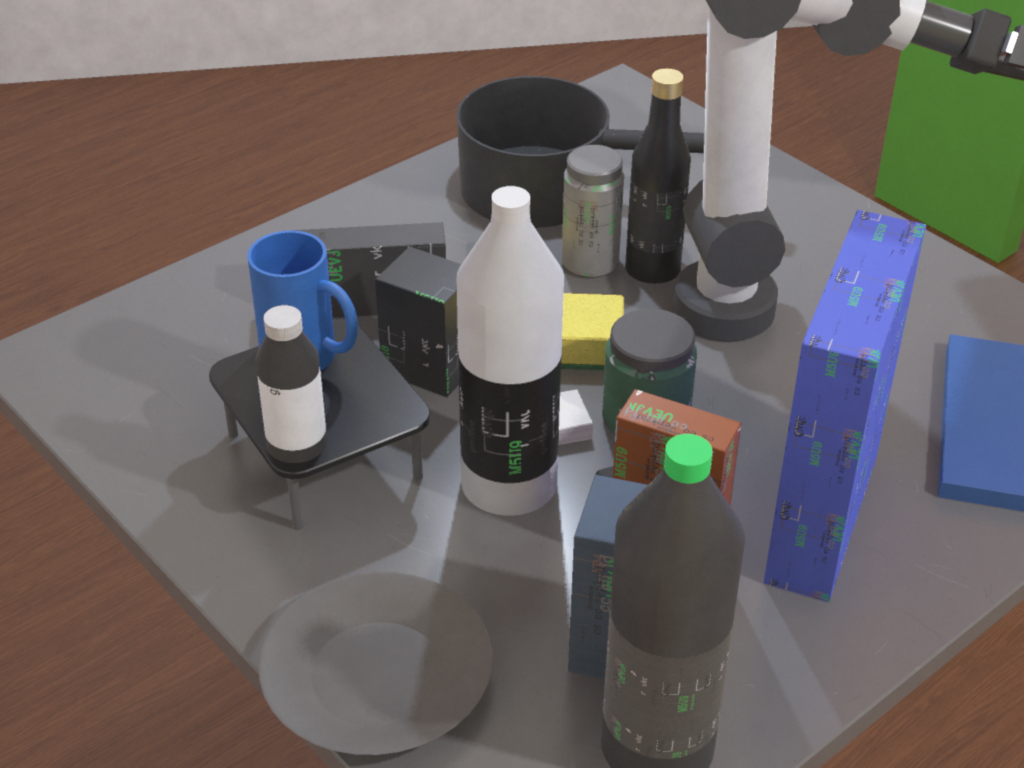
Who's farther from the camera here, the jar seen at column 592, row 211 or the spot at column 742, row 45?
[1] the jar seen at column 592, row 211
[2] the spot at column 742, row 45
1
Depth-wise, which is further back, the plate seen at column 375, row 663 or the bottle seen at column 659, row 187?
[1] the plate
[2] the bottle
2
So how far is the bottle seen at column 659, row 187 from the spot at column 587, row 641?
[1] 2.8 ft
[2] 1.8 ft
2
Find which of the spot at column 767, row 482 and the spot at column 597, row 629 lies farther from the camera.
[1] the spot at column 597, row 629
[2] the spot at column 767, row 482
2
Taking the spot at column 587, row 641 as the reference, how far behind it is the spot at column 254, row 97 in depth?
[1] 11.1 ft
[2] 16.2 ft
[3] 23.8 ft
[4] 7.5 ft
4
